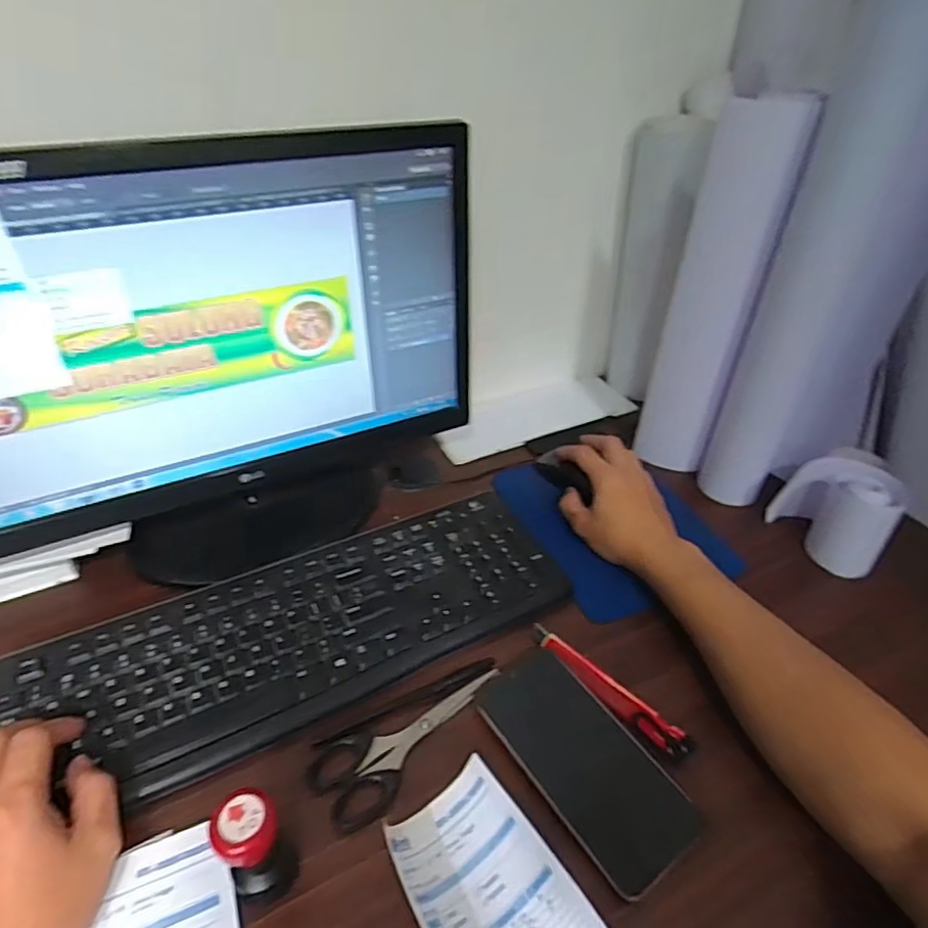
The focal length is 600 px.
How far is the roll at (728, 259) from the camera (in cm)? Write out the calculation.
Edges: (776, 94), (652, 465)
Real size ≈ 37.6 cm
Apparent size = sqrt((776 - 652)^2 + (465 - 94)^2) = 391 px
Depth = focal length * real size / apparent size = 600 * 37.6 / 391 = 57.7 cm
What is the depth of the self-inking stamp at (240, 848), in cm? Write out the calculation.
Edges: (244, 789), (244, 897)
Real size ≈ 6.2 cm
Apparent size = 897 - 789 = 108 px
Depth = focal length * real size / apparent size = 600 * 6.2 / 108 = 34.4 cm
